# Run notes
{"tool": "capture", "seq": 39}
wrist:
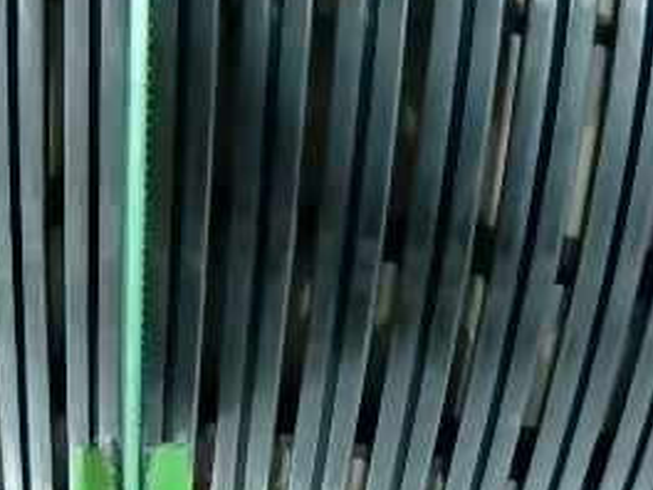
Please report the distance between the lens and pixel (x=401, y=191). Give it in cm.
16.3 centimeters.

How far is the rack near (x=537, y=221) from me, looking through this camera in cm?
16.0 centimeters.

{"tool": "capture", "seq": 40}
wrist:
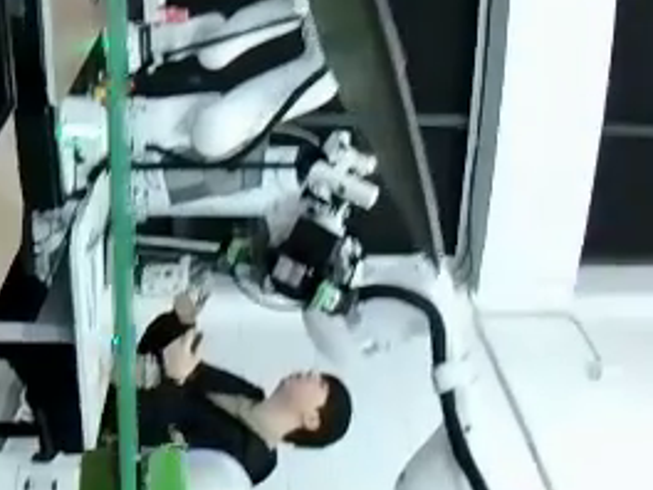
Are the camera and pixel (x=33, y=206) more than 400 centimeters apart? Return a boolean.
False

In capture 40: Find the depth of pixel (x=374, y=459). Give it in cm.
418.6 centimeters.

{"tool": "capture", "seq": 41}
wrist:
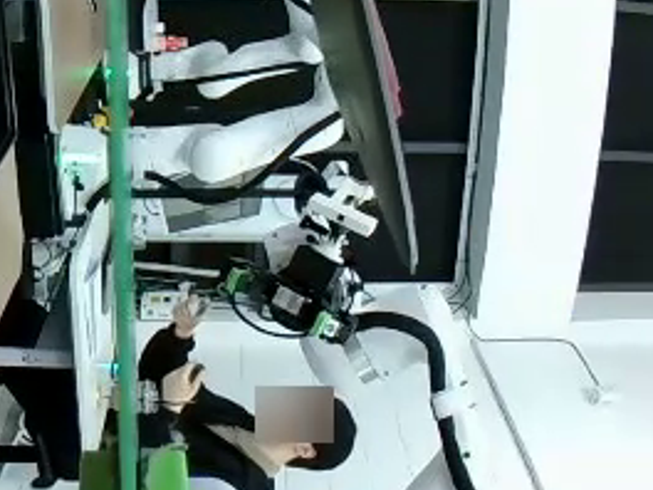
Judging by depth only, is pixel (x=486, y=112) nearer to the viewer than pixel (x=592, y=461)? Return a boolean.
False

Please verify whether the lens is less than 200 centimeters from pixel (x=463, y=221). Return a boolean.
False

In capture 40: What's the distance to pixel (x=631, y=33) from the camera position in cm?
482.0 centimeters.

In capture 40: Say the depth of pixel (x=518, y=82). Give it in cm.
462.4 centimeters.

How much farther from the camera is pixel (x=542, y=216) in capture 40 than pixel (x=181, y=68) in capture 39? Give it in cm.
484.0 centimeters.

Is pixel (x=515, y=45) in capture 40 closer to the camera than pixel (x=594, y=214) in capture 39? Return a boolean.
False

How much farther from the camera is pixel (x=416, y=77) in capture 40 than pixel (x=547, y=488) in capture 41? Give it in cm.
92.0 centimeters.

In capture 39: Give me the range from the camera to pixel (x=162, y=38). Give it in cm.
15.1 centimeters.

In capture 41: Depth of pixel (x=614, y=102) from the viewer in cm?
496.7 centimeters.

